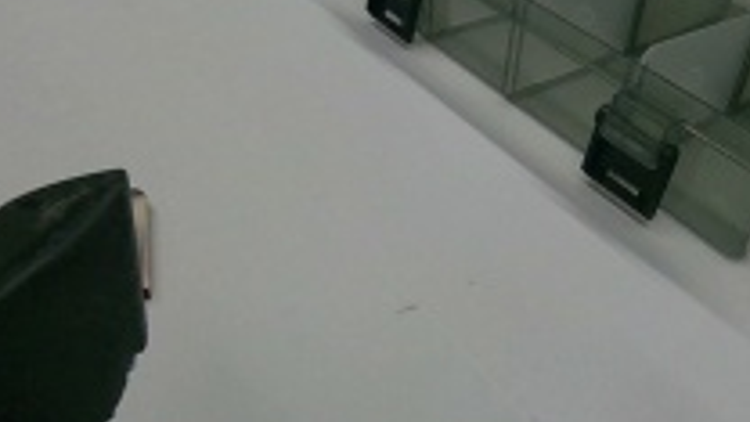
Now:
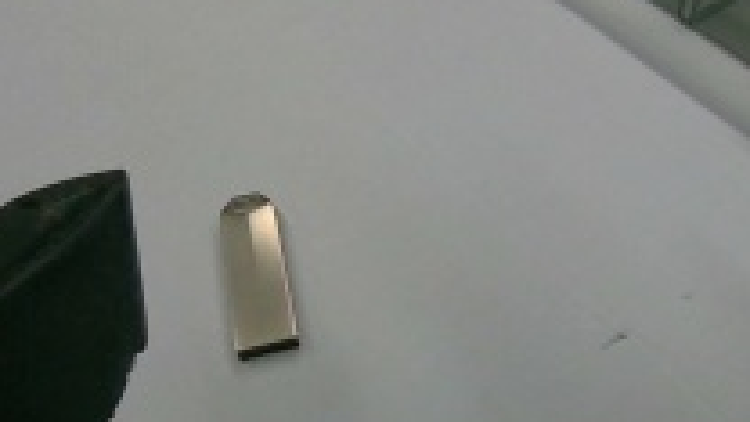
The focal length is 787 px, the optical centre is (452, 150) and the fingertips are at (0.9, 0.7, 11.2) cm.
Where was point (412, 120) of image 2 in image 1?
[273, 150]
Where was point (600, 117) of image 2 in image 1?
[427, 159]
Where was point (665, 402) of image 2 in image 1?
[438, 352]
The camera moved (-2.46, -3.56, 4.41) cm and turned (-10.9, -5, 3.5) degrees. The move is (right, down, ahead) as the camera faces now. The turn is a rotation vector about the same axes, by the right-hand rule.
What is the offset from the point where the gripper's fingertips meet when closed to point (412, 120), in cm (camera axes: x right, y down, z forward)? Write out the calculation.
In image 1: (273, 150)
Lens distortion: small
Corrected for the turn = (273, 150) rotated by (10.9, 5, -3.5) degrees = (337, 9)
Disparity in y = 9 - 120 = -111 px
Pixels from centre = 9 - 150 = -141 px
Depth = (focal length × move down - pixels from centre × move ahead) / disparity = (787 × (-3.56) - (-141) × 4.41) / (-111) = (-2801.72 - (-621.81)) / (-111) = -2179.91 / (-111) = 19.6 cm
Right of the camera = (x - centre x) × depth / focal length = (412 - 452) × 19.6 / 787 = -1.0 cm
Down from the camera = (y - centre y) × depth / focal length = (120 - 150) × 19.6 / 787 = -0.7 cm
Offset = (right, down, depth) - fingertips = (-1.0, -0.7, 19.6) - (0.9, 0.7, 11.2) = (-1.9, -1.4, 8.4) cm
Between the fingers? no
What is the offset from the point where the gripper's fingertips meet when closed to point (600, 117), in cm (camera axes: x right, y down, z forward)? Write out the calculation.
In image 1: (427, 159)
Lens distortion: small
Corrected for the turn = (427, 159) rotated by (10.9, 5, -3.5) degrees = (492, 7)
Disparity in y = 7 - 117 = -110 px
Pixels from centre = 7 - 150 = -143 px
Depth = (focal length × move down - pixels from centre × move ahead) / disparity = (787 × (-3.56) - (-143) × 4.41) / (-110) = (-2801.72 - (-630.63)) / (-110) = -2171.09 / (-110) = 19.7 cm
Right of the camera = (x - centre x) × depth / focal length = (600 - 452) × 19.7 / 787 = 3.7 cm
Down from the camera = (y - centre y) × depth / focal length = (117 - 150) × 19.7 / 787 = -0.8 cm
Offset = (right, down, depth) - fingertips = (3.7, -0.8, 19.7) - (0.9, 0.7, 11.2) = (2.8, -1.5, 8.5) cm
Between the fingers? no
